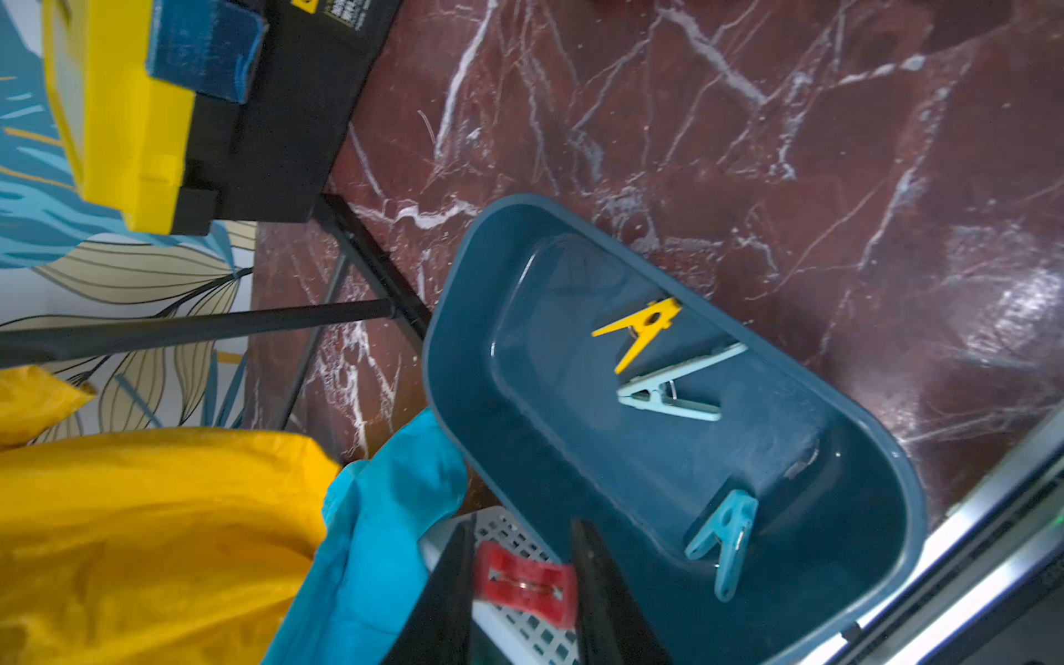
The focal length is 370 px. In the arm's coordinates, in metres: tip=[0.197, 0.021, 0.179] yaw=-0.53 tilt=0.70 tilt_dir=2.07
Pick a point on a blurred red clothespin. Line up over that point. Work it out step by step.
Blurred red clothespin: pixel (527, 584)
Where the gripper would land: (683, 387)
Error right in the picture ~ -0.004 m
Error up in the picture ~ -0.019 m
Picture right, in the arm's axes = (cos(yaw), sin(yaw)) = (cos(-0.53), sin(-0.53)) = (0.863, -0.506)
Picture up, in the arm's axes = (-sin(yaw), cos(yaw)) = (0.506, 0.863)
Move = error right * picture right + error up * picture up = -0.004 * (0.863, -0.506) + (-0.019) * (0.506, 0.863) = (-0.013, -0.014) m
Goal = tip + move = (0.197, 0.021) + (-0.013, -0.014) = (0.184, 0.007) m
Length of the move = sqrt((-0.013)**2 + (-0.014)**2) = 0.019 m
Lined up before moving (within 0.02 m)? 0.019 < 0.02, so yes
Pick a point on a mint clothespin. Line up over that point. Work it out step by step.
Mint clothespin: pixel (654, 385)
Where the gripper would land: (683, 387)
Error right in the picture ~ -0.014 m
Error up in the picture ~ 0.002 m
Picture right, in the arm's axes = (cos(yaw), sin(yaw)) = (cos(-0.53), sin(-0.53)) = (0.863, -0.506)
Picture up, in the arm's axes = (-sin(yaw), cos(yaw)) = (0.506, 0.863)
Move = error right * picture right + error up * picture up = -0.014 * (0.863, -0.506) + 0.002 * (0.506, 0.863) = (-0.011, 0.009) m
Goal = tip + move = (0.197, 0.021) + (-0.011, 0.009) = (0.186, 0.030) m
Length of the move = sqrt((-0.011)**2 + 0.009**2) = 0.014 m
Lined up before moving (within 0.02 m)? 0.014 < 0.02, so yes
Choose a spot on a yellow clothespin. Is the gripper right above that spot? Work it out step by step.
Yellow clothespin: pixel (639, 331)
Where the gripper would land: (683, 387)
Error right in the picture ~ -0.025 m
Error up in the picture ~ 0.031 m
Picture right, in the arm's axes = (cos(yaw), sin(yaw)) = (cos(-0.53), sin(-0.53)) = (0.863, -0.506)
Picture up, in the arm's axes = (-sin(yaw), cos(yaw)) = (0.506, 0.863)
Move = error right * picture right + error up * picture up = -0.025 * (0.863, -0.506) + 0.031 * (0.506, 0.863) = (-0.006, 0.039) m
Goal = tip + move = (0.197, 0.021) + (-0.006, 0.039) = (0.191, 0.060) m
Length of the move = sqrt((-0.006)**2 + 0.039**2) = 0.039 m
Lined up (within 0.02 m)? 0.039 >= 0.02, so no
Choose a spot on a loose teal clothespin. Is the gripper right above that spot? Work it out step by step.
Loose teal clothespin: pixel (725, 540)
Where the gripper would land: (683, 387)
Error right in the picture ~ 0.030 m
Error up in the picture ~ -0.076 m
Picture right, in the arm's axes = (cos(yaw), sin(yaw)) = (cos(-0.53), sin(-0.53)) = (0.863, -0.506)
Picture up, in the arm's axes = (-sin(yaw), cos(yaw)) = (0.506, 0.863)
Move = error right * picture right + error up * picture up = 0.030 * (0.863, -0.506) + (-0.076) * (0.506, 0.863) = (-0.013, -0.081) m
Goal = tip + move = (0.197, 0.021) + (-0.013, -0.081) = (0.184, -0.060) m
Length of the move = sqrt((-0.013)**2 + (-0.081)**2) = 0.082 m
Lined up (within 0.02 m)? 0.082 >= 0.02, so no
